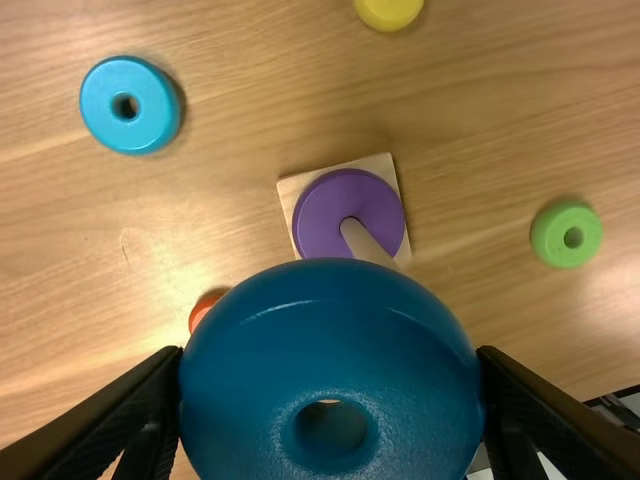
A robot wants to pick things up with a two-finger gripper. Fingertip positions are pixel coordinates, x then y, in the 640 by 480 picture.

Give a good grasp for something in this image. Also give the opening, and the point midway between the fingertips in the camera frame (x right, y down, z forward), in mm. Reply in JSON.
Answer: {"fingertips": [[542, 275], [578, 189]], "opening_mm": 74, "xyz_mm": [193, -4, 316]}

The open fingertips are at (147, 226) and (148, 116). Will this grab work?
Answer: No

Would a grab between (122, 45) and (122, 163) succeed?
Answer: Yes

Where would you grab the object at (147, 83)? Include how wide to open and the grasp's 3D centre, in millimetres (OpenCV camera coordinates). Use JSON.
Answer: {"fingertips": [[124, 168], [147, 44]], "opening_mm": 84, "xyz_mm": [-128, -88, 265]}

